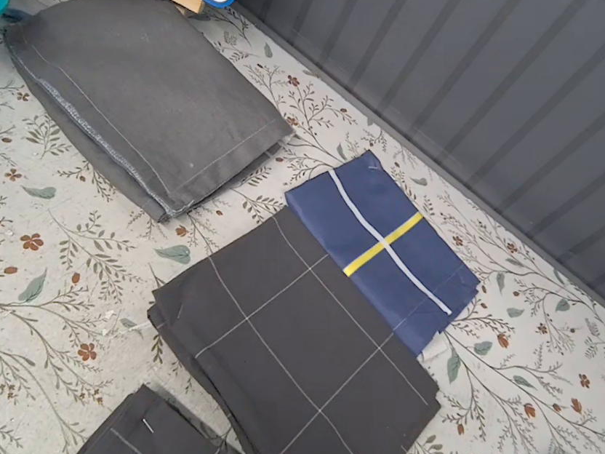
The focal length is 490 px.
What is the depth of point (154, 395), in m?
0.372
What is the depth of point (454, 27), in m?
0.615
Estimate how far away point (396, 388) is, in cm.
45.5
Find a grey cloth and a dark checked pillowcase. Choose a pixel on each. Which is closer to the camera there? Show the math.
Grey cloth: pixel (158, 110), depth ≈ 50.0 cm
Dark checked pillowcase: pixel (323, 391), depth ≈ 42.8 cm
Comparison: 42.8 < 50.0
Answer: dark checked pillowcase
